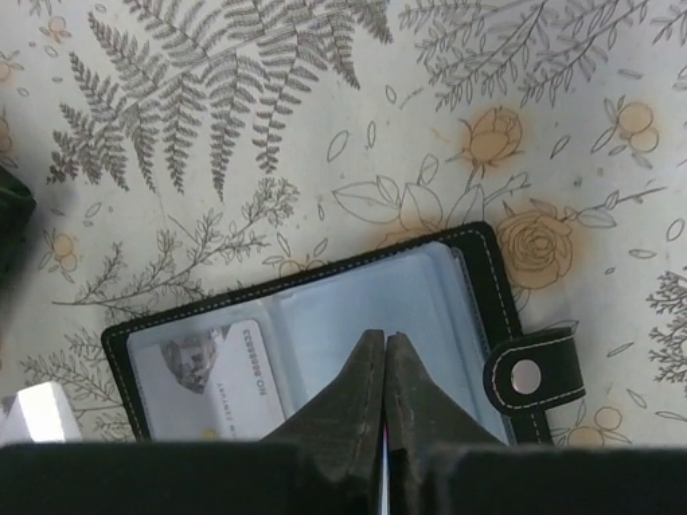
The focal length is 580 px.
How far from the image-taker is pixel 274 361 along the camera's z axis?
0.698 ft

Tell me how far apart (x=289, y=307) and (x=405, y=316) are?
0.140 ft

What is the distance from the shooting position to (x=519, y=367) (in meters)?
0.165

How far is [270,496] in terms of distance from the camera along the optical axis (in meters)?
0.032

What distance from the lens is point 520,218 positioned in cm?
19.1

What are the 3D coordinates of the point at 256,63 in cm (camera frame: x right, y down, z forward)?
(-3.2, -7.2, 22.1)

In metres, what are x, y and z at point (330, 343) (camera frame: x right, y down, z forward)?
(-0.004, 0.030, 0.204)

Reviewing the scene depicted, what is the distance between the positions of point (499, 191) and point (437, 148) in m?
0.026

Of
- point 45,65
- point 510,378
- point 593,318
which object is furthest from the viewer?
point 45,65

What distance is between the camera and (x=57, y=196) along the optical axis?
0.834 feet

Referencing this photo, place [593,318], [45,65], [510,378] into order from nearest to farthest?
[510,378]
[593,318]
[45,65]

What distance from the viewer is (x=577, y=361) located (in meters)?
0.180

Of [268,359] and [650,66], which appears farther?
[268,359]

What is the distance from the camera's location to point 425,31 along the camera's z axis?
199mm

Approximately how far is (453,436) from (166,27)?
0.209 metres

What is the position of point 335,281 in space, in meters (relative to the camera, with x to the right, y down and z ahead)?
(-0.002, 0.009, 0.204)

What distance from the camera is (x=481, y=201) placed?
0.195 metres

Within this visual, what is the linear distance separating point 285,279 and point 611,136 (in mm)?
122

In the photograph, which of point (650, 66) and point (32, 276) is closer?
point (650, 66)

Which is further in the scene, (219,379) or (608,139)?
(219,379)

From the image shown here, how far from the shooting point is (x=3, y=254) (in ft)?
0.754

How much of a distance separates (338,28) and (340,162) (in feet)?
0.155

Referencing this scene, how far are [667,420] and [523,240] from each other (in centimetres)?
7.4
